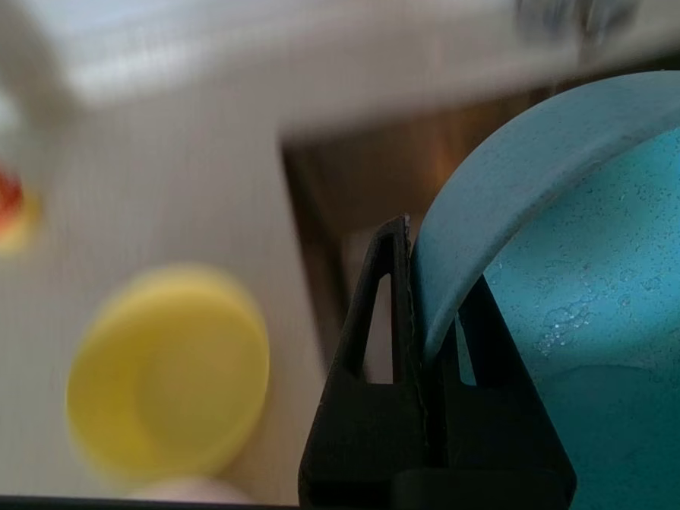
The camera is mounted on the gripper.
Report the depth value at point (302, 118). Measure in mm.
That's 423 millimetres.

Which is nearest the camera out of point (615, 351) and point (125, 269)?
Should be point (615, 351).

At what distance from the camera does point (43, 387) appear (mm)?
About 348 millimetres.

